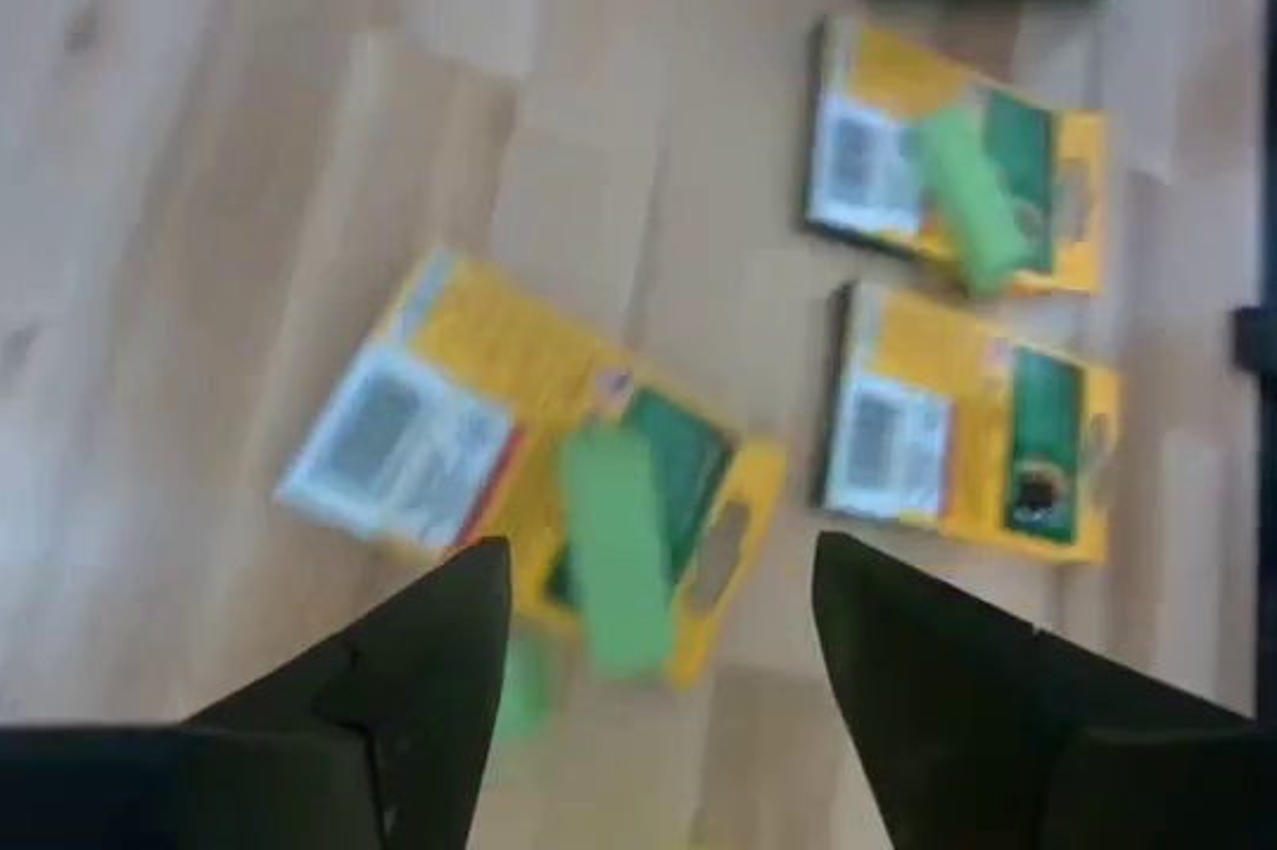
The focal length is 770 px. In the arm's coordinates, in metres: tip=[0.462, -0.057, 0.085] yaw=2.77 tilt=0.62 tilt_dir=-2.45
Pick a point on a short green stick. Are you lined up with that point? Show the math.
Short green stick: pixel (613, 554)
Spot straight below the gripper: (530, 569)
Error right in the image ~ 0.019 m
Error up in the image ~ 0.003 m
Image right, in the arm's axes = (cos(yaw), sin(yaw)) = (cos(2.77), sin(2.77)) = (-0.932, 0.363)
Image up, in the arm's axes = (-sin(yaw), cos(yaw)) = (-0.363, -0.932)
Move = error right * image right + error up * image up = 0.019 * (-0.932, 0.363) + 0.003 * (-0.363, -0.932) = (-0.019, 0.004) m
Goal = tip + move = (0.462, -0.057) + (-0.019, 0.004) = (0.443, -0.053) m
Distance to move = sqrt((-0.019)**2 + 0.004**2) = 0.019 m
Lined up (within 0.02 m)? 0.019 < 0.02, so yes
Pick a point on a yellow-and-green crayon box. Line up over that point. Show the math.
Yellow-and-green crayon box: pixel (418, 435)
Spot straight below the gripper: (530, 569)
Error right in the image ~ -0.028 m
Error up in the image ~ 0.031 m
Image right, in the arm's axes = (cos(yaw), sin(yaw)) = (cos(2.77), sin(2.77)) = (-0.932, 0.363)
Image up, in the arm's axes = (-sin(yaw), cos(yaw)) = (-0.363, -0.932)
Move = error right * image right + error up * image up = -0.028 * (-0.932, 0.363) + 0.031 * (-0.363, -0.932) = (0.015, -0.039) m
Goal = tip + move = (0.462, -0.057) + (0.015, -0.039) = (0.477, -0.096) m
Distance to move = sqrt(0.015**2 + (-0.039)**2) = 0.042 m
Lined up before moving (within 0.02 m)? 0.042 >= 0.02, so no
